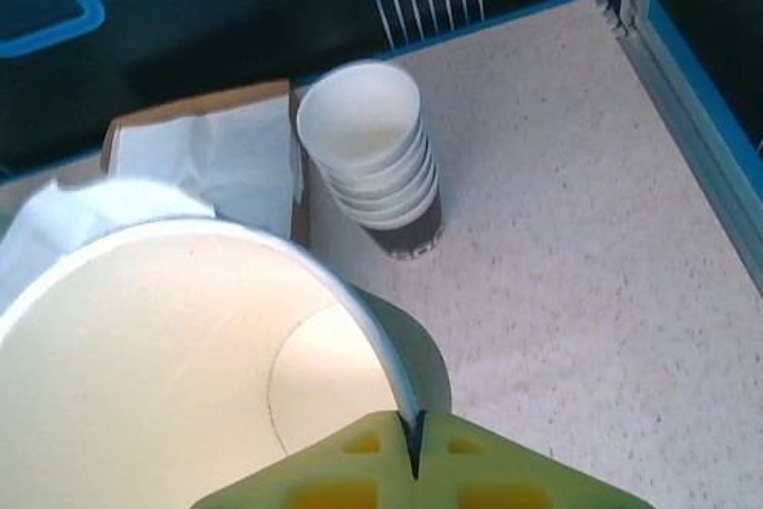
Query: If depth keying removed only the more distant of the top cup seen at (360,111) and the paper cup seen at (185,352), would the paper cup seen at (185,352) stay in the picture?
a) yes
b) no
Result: a)
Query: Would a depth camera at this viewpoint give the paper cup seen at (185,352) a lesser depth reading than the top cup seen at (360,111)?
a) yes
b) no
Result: a)
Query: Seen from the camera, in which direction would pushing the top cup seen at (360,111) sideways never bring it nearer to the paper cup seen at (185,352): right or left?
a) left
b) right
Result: b)
